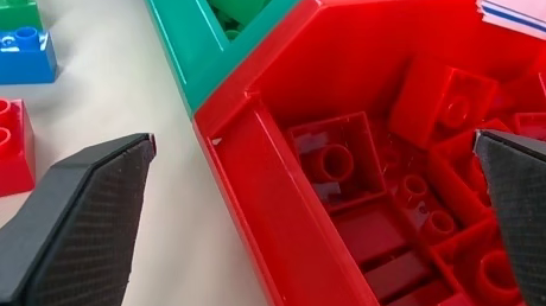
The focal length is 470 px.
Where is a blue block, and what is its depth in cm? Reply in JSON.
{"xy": [1, 58], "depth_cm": 20.7}
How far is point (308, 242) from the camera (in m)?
0.131
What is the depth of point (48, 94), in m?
0.222
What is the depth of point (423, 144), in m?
0.186
